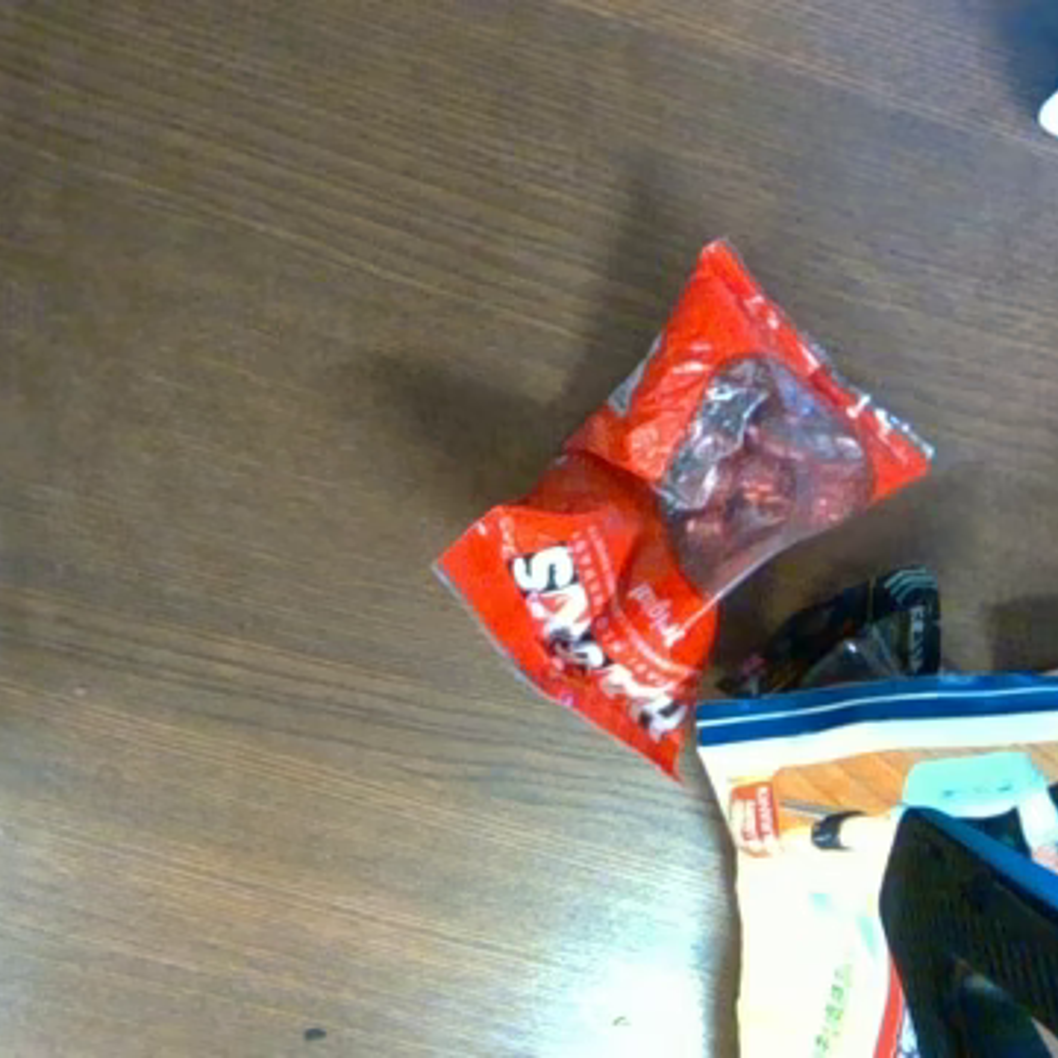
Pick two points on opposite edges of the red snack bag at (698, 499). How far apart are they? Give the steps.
Physical size: about 14.0 cm
Edge pixels: (539, 686), (822, 355)
Size in pixels = sqrt((822 - 539)^2 + (686 - 355)^2) = 435 px
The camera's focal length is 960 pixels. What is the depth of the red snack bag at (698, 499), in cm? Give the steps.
Depth = focal length * physical size / size in pixels = 960 * 14.0 / 435 = 30.9 cm
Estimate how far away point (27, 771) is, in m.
0.355
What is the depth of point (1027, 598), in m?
0.351
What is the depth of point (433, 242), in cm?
32.9
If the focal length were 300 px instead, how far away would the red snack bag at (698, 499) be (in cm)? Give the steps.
Depth = focal length * physical size / size in pixels = 300 * 14.0 / 435 = 9.7 cm
